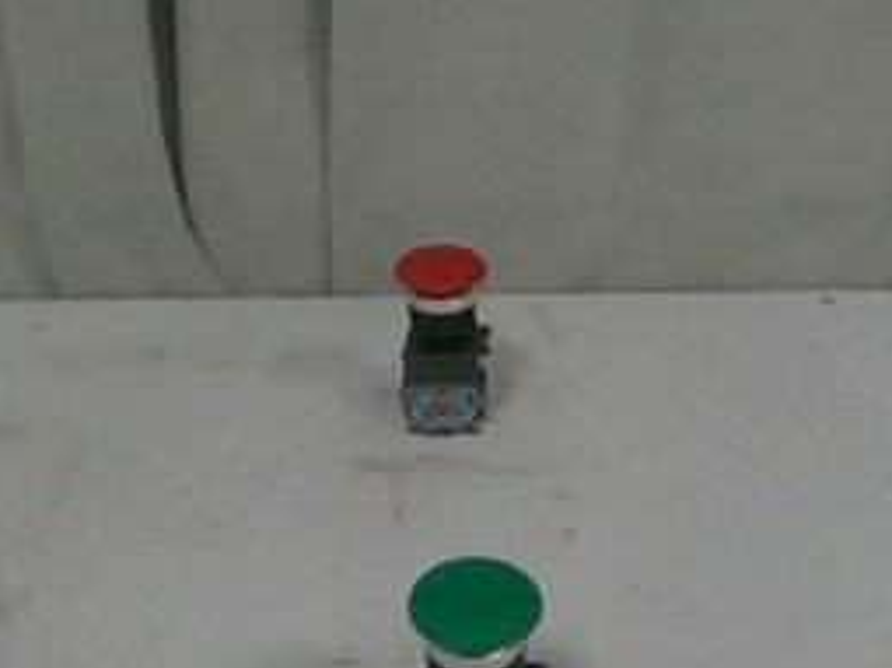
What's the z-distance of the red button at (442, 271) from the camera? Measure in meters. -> Depth: 0.577 m.
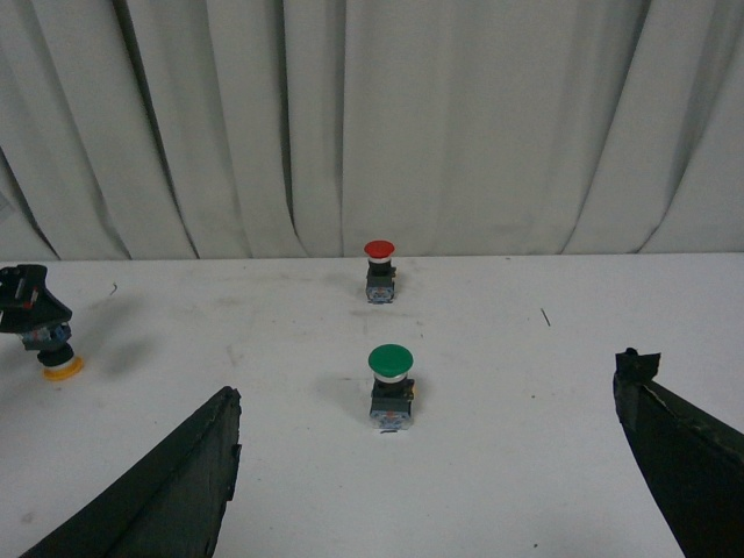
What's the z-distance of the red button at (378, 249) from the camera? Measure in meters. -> Depth: 0.576 m.
